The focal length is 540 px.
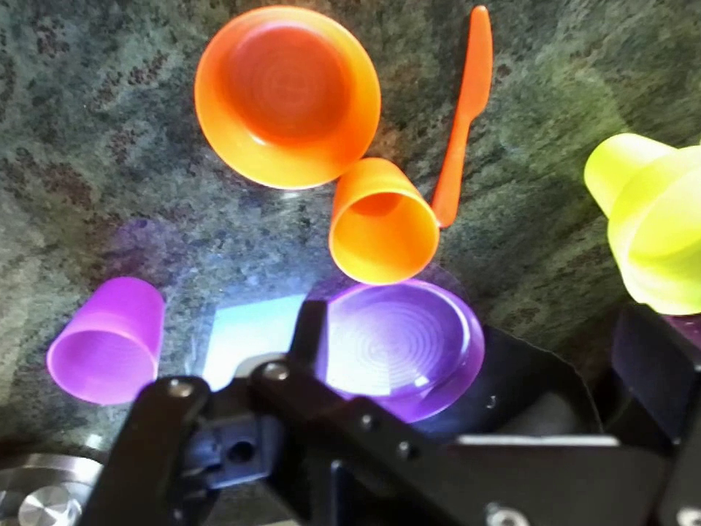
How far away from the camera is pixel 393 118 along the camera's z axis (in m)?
0.413

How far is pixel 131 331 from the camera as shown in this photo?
40.2cm

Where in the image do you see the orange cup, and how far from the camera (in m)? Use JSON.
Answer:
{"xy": [384, 226], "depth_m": 0.424}

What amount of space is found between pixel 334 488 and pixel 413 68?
1.155 feet

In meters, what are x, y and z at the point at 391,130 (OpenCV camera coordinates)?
(0.032, -0.103, 0.418)

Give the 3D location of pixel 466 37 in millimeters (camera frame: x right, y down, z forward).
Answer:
(84, -163, 385)

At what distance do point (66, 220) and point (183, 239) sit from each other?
0.090 meters

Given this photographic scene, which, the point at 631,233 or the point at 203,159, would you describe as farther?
the point at 203,159

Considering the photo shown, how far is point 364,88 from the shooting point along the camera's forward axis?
0.372 meters

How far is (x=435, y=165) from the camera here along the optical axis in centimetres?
43.7

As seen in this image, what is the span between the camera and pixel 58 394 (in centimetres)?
53.5

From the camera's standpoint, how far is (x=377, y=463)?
0.267 ft

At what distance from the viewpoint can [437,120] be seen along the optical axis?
41.6cm

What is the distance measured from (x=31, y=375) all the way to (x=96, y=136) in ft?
0.849

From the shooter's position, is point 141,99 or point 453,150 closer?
point 141,99

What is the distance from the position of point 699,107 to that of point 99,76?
0.461 m

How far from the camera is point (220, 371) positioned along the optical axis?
21.13 inches

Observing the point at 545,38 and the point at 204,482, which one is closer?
the point at 204,482
